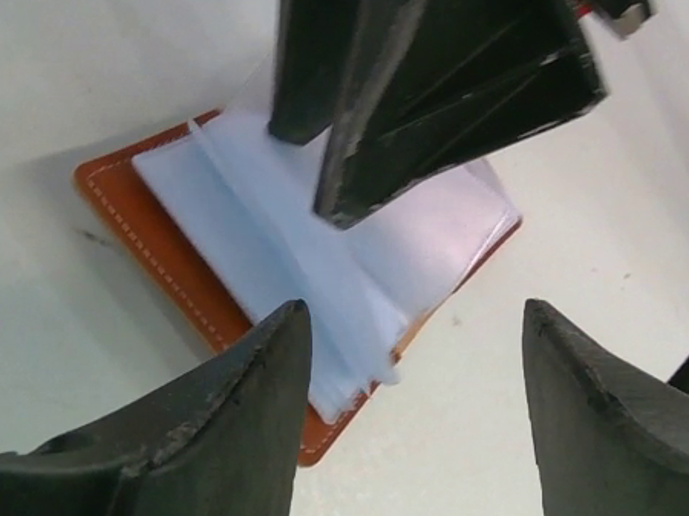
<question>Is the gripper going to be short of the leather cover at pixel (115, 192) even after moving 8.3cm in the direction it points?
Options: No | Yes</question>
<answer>No</answer>
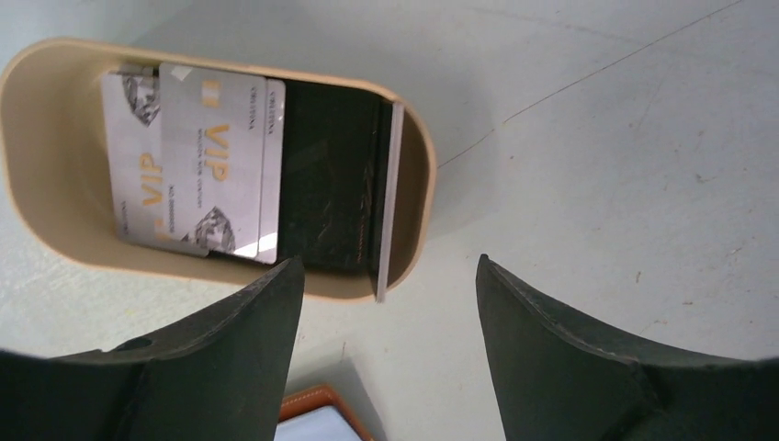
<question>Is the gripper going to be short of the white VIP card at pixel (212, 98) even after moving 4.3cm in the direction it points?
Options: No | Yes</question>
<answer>Yes</answer>
